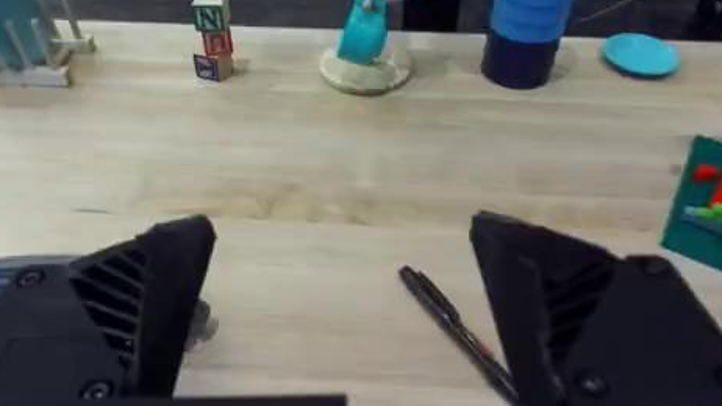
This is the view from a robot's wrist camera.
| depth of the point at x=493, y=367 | 38.0 cm |
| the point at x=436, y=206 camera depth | 48.6 cm |
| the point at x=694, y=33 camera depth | 237.7 cm |
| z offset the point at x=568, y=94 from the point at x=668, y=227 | 12.8 cm |
